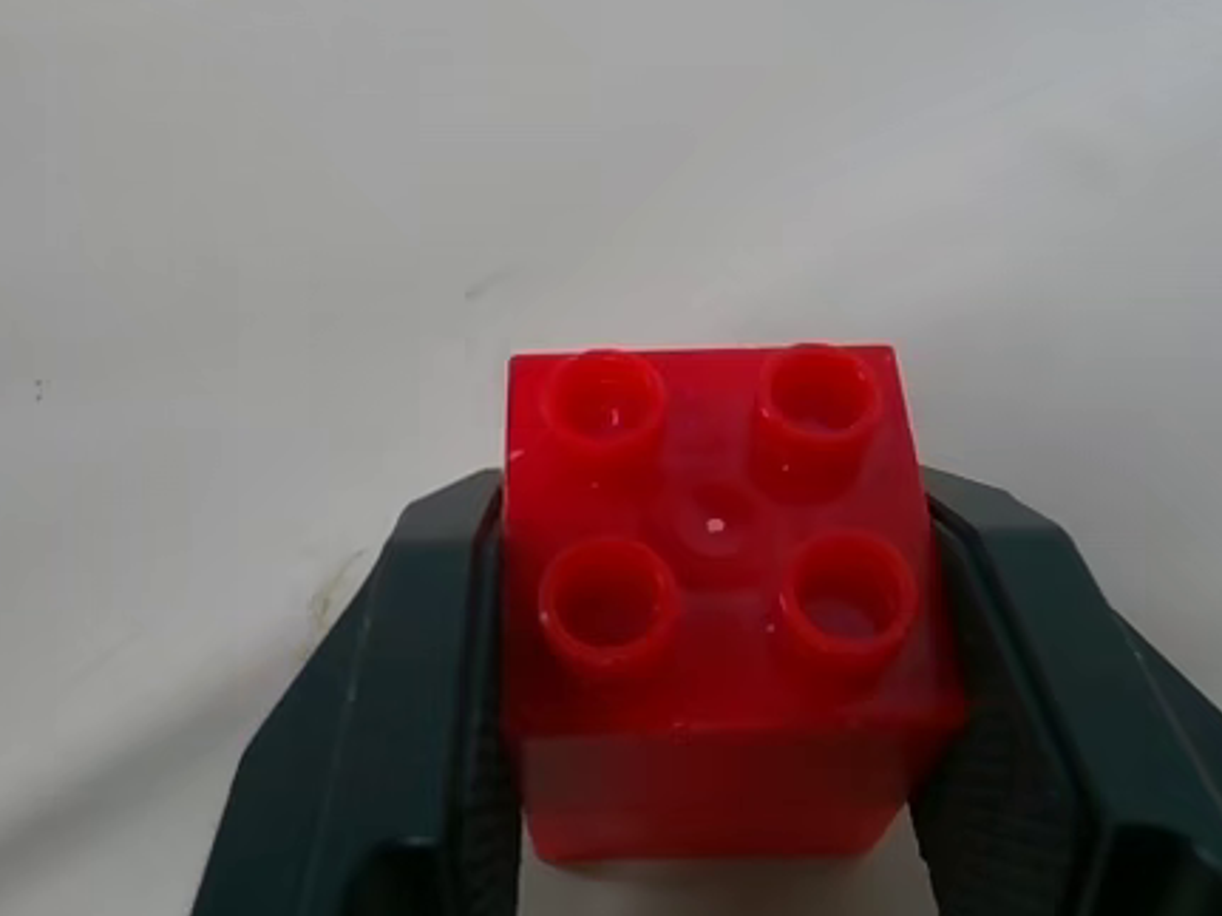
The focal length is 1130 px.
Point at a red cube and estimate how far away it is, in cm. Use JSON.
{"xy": [730, 682], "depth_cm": 7.2}
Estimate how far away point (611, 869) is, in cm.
9.5
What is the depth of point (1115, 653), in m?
0.066
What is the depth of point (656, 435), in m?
0.078
